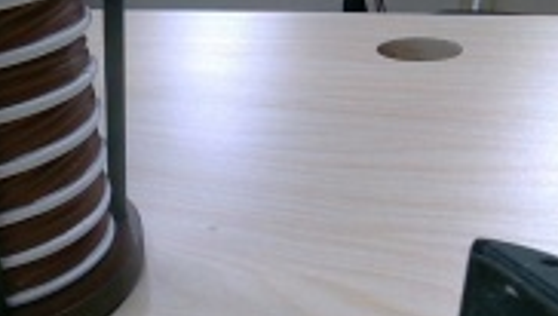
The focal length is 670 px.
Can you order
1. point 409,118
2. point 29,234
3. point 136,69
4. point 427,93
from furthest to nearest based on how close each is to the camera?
point 136,69, point 427,93, point 409,118, point 29,234

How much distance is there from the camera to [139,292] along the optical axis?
218 millimetres

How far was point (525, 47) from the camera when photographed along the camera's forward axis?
44.1cm

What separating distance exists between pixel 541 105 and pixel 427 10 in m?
1.265

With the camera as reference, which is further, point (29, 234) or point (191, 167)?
point (191, 167)

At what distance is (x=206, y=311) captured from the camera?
21.0 cm

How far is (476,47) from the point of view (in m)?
0.445

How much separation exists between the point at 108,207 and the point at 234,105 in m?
0.161

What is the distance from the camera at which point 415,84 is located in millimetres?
391

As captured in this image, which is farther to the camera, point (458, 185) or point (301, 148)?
point (301, 148)

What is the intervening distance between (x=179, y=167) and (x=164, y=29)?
0.796 feet

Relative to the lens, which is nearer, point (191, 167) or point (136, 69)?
point (191, 167)

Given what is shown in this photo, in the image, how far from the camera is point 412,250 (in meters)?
0.244

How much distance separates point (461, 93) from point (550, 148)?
72mm

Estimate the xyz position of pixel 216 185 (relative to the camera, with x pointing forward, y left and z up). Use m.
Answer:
(0.286, 0.027, -0.012)

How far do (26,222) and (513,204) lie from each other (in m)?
0.183

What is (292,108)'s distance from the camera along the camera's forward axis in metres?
0.362

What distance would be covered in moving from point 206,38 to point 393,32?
12.7 cm

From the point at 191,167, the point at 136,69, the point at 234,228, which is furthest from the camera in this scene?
the point at 136,69

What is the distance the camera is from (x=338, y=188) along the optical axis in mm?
284

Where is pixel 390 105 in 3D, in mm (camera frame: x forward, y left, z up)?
(365, -55, 26)

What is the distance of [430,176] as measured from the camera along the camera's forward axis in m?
0.292

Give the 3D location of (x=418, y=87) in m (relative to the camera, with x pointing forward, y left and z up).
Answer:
(0.388, -0.072, 0.037)
